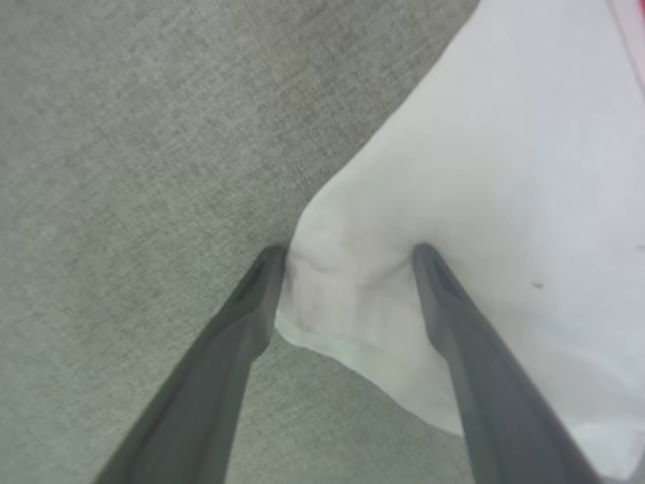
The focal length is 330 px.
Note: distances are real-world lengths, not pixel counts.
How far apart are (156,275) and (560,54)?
0.472 ft

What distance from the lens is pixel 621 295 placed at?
0.308 feet

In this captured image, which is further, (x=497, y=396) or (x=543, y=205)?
(x=543, y=205)

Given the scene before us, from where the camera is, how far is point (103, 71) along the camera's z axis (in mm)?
101

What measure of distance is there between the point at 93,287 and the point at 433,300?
114 mm

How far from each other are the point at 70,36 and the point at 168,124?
0.04m

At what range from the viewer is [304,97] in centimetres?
9.8

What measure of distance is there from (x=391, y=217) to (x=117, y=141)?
0.09 metres

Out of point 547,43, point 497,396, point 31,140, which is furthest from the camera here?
point 31,140

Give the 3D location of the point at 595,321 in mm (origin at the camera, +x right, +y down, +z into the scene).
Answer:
(88, 26, 96)

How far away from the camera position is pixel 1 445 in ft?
0.47

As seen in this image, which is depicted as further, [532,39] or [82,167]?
[82,167]

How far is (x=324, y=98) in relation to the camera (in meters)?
0.10

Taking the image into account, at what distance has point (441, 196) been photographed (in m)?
0.10

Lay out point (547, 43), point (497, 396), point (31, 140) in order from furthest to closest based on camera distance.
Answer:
point (31, 140) → point (547, 43) → point (497, 396)

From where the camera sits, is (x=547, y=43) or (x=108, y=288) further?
(x=108, y=288)

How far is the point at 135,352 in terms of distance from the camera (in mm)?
128

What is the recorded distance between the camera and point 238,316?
8.1 centimetres

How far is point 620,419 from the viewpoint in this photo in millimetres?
96

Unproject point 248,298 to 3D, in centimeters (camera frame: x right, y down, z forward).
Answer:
(-1.9, 1.4, 8.7)

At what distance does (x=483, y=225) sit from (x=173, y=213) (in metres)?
0.10

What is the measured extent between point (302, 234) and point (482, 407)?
6.7cm

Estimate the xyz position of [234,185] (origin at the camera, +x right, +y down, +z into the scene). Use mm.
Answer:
(-28, -18, 108)
